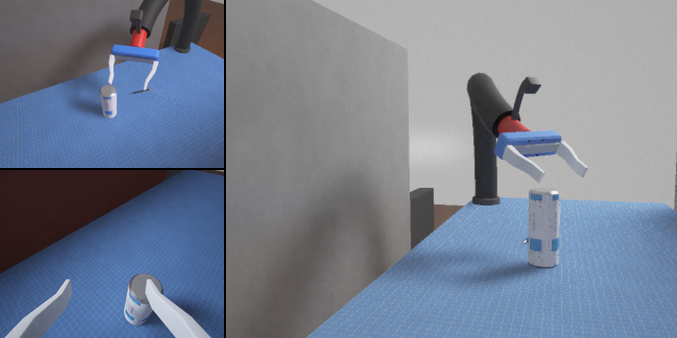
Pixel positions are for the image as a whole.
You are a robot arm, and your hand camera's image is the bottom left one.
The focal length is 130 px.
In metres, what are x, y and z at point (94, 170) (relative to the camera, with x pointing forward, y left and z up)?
(0.598, 0.080, 0.395)

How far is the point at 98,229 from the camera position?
50.3cm

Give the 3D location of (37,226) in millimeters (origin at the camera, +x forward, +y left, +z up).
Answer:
(538, 316, 115)

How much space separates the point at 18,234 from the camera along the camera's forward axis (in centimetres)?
50.0

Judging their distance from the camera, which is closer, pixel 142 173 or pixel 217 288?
pixel 217 288

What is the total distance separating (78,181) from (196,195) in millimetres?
620

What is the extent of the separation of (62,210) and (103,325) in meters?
0.51

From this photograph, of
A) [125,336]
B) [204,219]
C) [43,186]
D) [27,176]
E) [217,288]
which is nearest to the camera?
[125,336]

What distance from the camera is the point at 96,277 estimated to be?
1.177 ft

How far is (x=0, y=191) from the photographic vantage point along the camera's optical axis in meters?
0.40

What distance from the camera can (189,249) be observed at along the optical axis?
0.43 meters

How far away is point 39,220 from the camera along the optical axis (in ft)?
1.74

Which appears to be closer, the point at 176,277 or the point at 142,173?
the point at 176,277

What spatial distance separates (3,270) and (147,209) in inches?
26.95

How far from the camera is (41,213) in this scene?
0.52 m

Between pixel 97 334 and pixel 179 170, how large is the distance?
1715 mm

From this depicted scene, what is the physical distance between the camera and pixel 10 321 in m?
0.29
